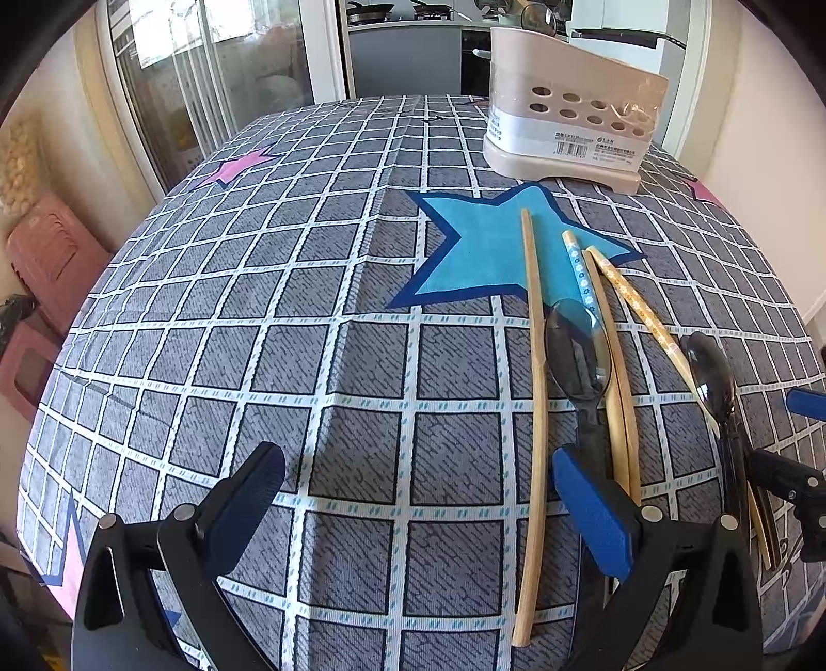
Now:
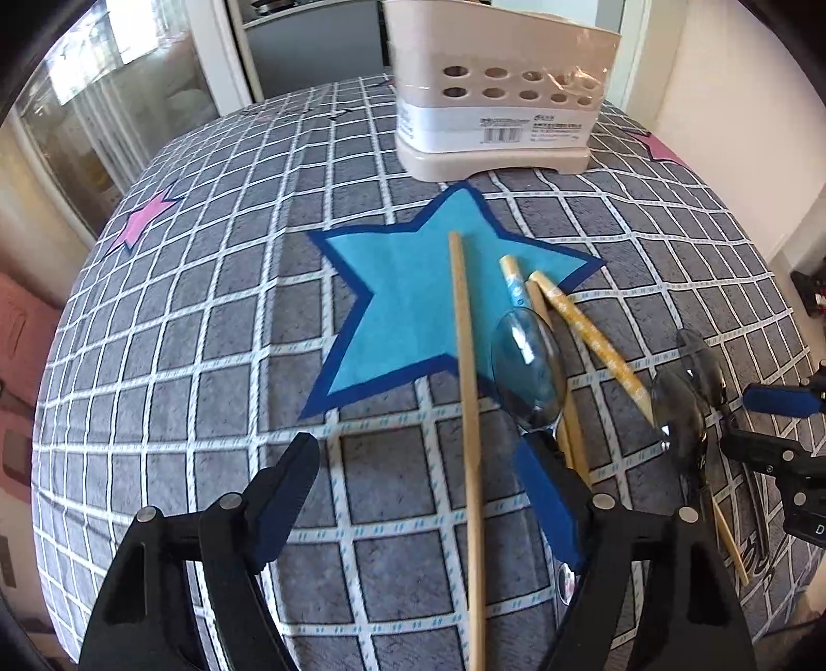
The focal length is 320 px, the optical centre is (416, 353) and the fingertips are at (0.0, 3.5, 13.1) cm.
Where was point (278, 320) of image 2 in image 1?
[376, 241]
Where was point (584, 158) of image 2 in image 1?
[634, 182]
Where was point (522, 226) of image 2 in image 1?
[581, 219]
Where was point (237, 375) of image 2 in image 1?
[331, 273]
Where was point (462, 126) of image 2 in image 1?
[541, 136]
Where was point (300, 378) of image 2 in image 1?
[391, 281]
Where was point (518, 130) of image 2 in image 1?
[583, 147]
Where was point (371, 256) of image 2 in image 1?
[460, 214]
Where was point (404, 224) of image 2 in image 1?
[488, 199]
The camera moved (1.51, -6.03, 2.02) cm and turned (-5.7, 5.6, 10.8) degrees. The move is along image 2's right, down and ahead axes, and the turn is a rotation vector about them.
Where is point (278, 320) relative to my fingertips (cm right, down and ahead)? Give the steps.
In image 1: (376, 241)
Lens distortion: small
With the camera's turn undone = (376, 241) rotated by (5.7, -5.6, -10.8) degrees = (317, 215)
Parallax in y = 215 - 320 = -105 px
Pixels from centre = 215 - 353 = -138 px
Depth = (focal length * move down - pixels from centre * move ahead) / parallax = (320 * (-6.03) - (-138) * 2.02) / (-105) = (-1929.6 - (-278.76)) / (-105) = -1650.84 / (-105) = 15.7 cm
Right of the camera: about -7.3 cm
Down from the camera: about -1.7 cm
From the fingertips = (right, down, depth) - fingertips = (-7.3, -1.7, 15.7) - (0.0, 3.5, 13.1) = (-7.3, -5.2, 2.6) cm
Would closing now pinch that exact spot? no
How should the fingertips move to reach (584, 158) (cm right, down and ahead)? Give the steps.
In image 1: (634, 182)
Lens distortion: too large to triangulate
Depth: about 19.2 cm
Right of the camera: about 13.2 cm
Down from the camera: about -15.4 cm
From the fingertips = (right, down, depth) - fingertips = (13.2, -15.4, 19.2) - (0.0, 3.5, 13.1) = (13.2, -18.9, 6.1) cm
Would closing now pinch that exact spot? no
